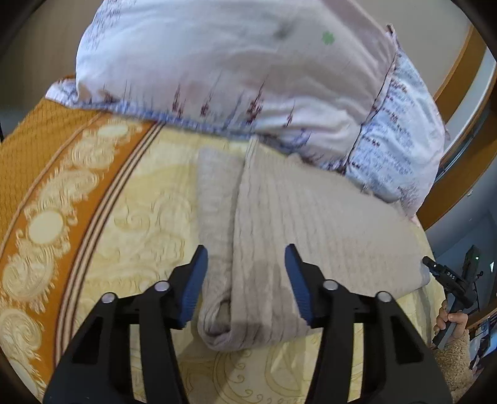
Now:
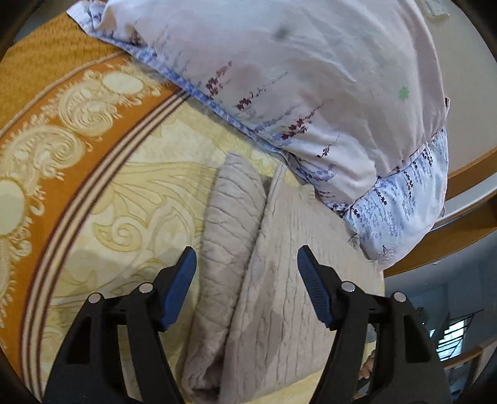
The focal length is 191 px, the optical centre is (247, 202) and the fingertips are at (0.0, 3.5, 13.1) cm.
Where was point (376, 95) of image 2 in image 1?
[302, 52]
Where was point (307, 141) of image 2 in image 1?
[268, 117]
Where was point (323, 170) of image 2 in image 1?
[298, 135]
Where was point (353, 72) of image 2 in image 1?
[270, 46]
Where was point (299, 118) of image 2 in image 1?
[250, 101]
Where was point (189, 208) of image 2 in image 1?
[183, 193]
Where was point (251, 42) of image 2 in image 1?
[185, 65]
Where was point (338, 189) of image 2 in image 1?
[322, 147]
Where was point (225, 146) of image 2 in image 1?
[204, 147]
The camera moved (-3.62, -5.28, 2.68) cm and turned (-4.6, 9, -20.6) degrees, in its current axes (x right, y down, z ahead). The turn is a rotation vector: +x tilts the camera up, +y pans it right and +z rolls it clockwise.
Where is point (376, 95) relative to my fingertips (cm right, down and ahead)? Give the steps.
Match in image 1: (302, 52)
Lens distortion: too large to triangulate
Estimated depth: about 15.3 cm
Right of the camera: about 14.5 cm
Down from the camera: about -12.1 cm
From the fingertips = (right, down, depth) - fingertips = (14.5, -12.1, 15.3) - (0.0, 3.5, 13.1) = (14.5, -15.6, 2.2) cm
Is that point where the fingertips would close? no
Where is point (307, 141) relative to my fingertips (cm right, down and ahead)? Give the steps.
Match in image 1: (268, 117)
Lens distortion: small
Without the rotation = (268, 117) rotated by (4.6, -9, 20.6) degrees = (271, 108)
Shift in x = 271 - 307 = -36 px
Pixels from centre = 271 - 247 = 24 px
Depth = (focal length * move right - pixels from centre * move ahead) / shift = (191 * (-3.62) - 24 * 2.68) / (-36) = (-691.42 - 64.32) / (-36) = -755.74 / (-36) = 21.0 cm
Right of the camera: about 7.0 cm
Down from the camera: about -7.3 cm
From the fingertips = (right, down, depth) - fingertips = (7.0, -7.3, 21.0) - (0.0, 3.5, 13.1) = (7.0, -10.8, 7.9) cm
Is that point where the fingertips would close? no
